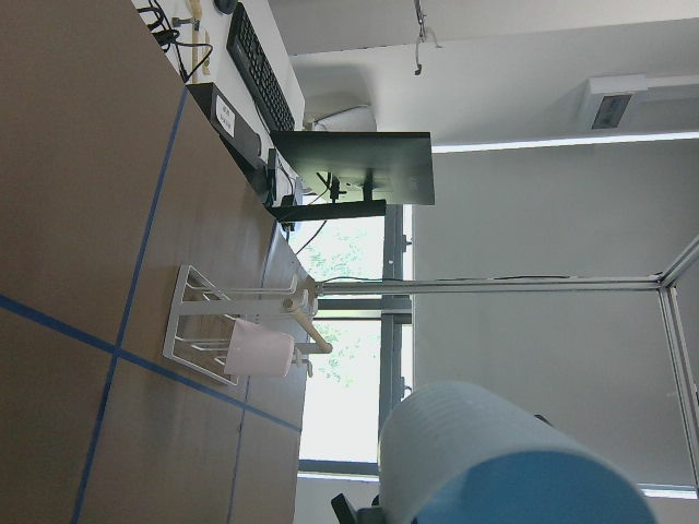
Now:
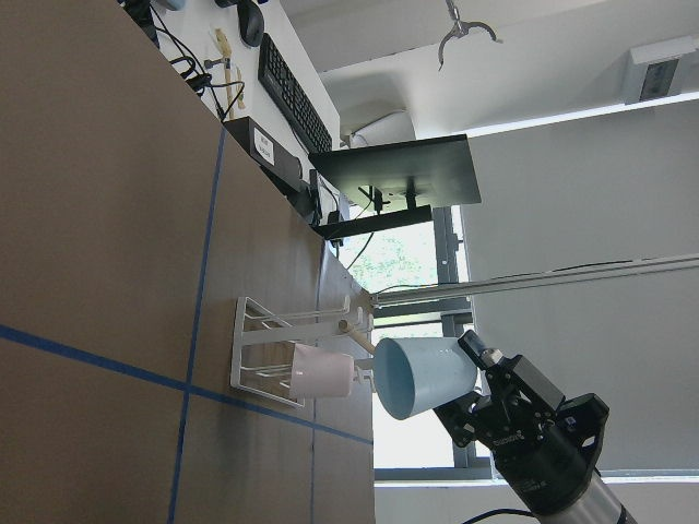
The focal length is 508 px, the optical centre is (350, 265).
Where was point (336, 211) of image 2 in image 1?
[291, 195]
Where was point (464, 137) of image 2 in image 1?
[428, 135]
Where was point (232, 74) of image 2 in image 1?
[199, 37]
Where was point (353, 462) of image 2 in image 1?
[279, 448]
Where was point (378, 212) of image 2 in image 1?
[333, 200]
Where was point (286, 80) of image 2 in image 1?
[255, 54]
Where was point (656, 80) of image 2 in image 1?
[609, 112]
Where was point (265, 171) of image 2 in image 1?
[224, 142]
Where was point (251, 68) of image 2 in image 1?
[221, 35]
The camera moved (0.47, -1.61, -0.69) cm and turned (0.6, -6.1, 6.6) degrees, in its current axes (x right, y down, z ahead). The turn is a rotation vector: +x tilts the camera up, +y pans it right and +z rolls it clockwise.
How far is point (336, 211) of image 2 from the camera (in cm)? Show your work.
Match in image 1: (291, 195)
Lens distortion: small
Without the rotation = (291, 195) rotated by (-0.6, 6.1, -6.6) degrees = (338, 205)
Disparity in y = 205 - 211 = -6 px, too small to triangulate
Depth ~ 153.7 cm
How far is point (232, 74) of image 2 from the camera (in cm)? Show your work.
Match in image 1: (199, 37)
Lens distortion: small
Without the rotation = (199, 37) rotated by (-0.6, 6.1, -6.6) degrees = (233, 65)
Disparity in y = 65 - 74 = -9 px, too small to triangulate
Depth ~ 104.7 cm
